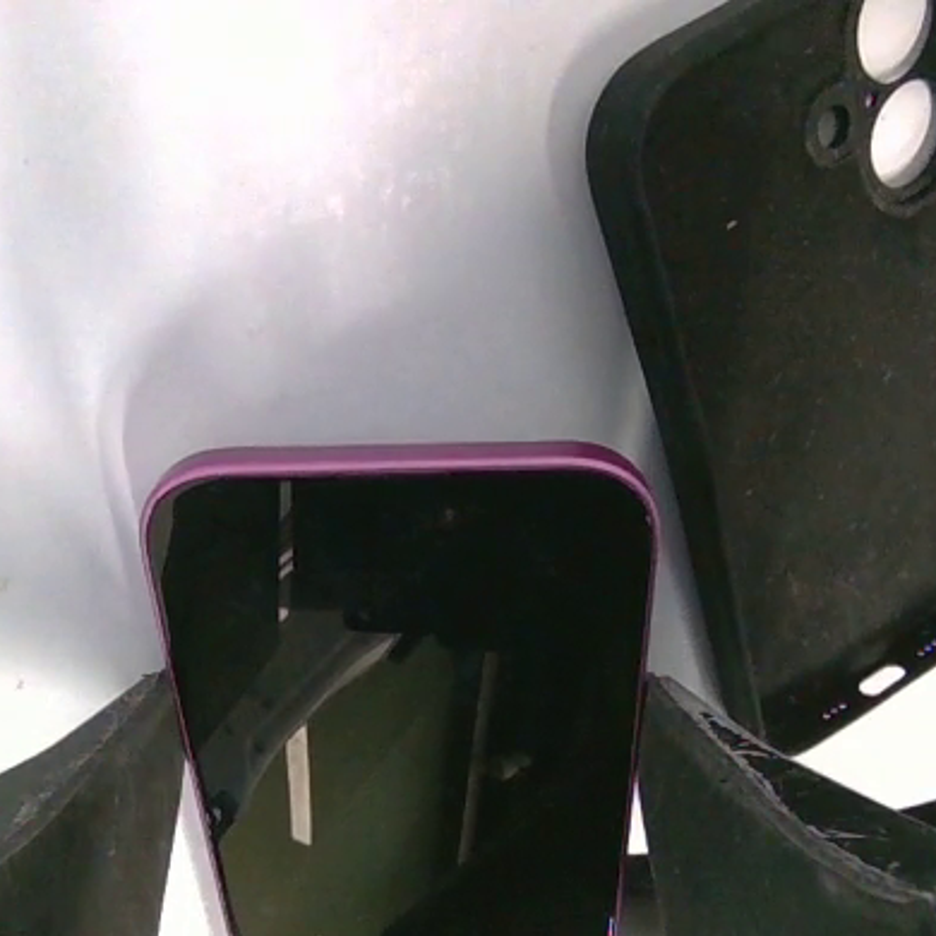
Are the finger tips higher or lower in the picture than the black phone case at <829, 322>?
In the picture, the finger tips appear lower than the black phone case at <829, 322>.

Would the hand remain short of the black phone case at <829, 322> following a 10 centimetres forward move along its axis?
nope

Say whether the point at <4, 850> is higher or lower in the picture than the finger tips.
The point at <4, 850> is lower in the picture.

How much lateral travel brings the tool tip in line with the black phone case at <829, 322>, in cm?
Estimate: 7.4 centimetres to the right.

